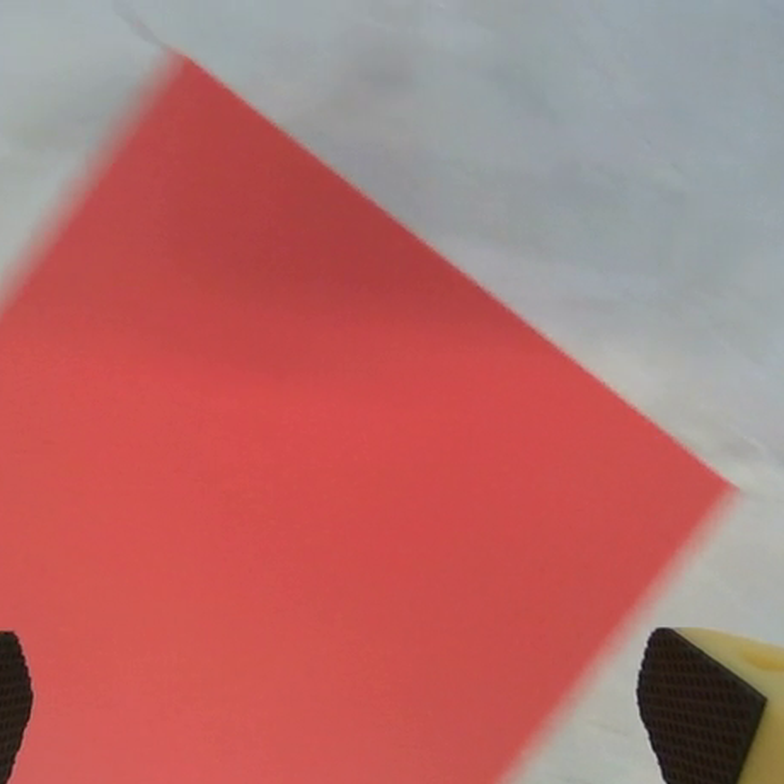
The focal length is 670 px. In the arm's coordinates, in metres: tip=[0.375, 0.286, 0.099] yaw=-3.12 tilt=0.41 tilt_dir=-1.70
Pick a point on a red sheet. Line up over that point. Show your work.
Red sheet: pixel (280, 478)
Spot straight below the gripper: (311, 527)
Gap right in the picture ≈ -0.008 m
Gap up in the picture ≈ 0.013 m
Picture right, in the arm's axes = (cos(yaw), sin(yaw)) = (cos(-3.12), sin(-3.12)) = (-1.000, -0.022)
Picture up, in the arm's axes = (-sin(yaw), cos(yaw)) = (0.022, -1.000)
Move = gap right × picture right + gap up × picture up = -0.008 × (-1.000, -0.022) + 0.013 × (0.022, -1.000) = (0.008, -0.013) m
Goal = tip + move = (0.375, 0.286) + (0.008, -0.013) = (0.383, 0.273) m
Length of the move = √(0.008² + (-0.013)²) = 0.015 m
Lined up before the move (within 0.02 m)? 0.015 < 0.02, so yes
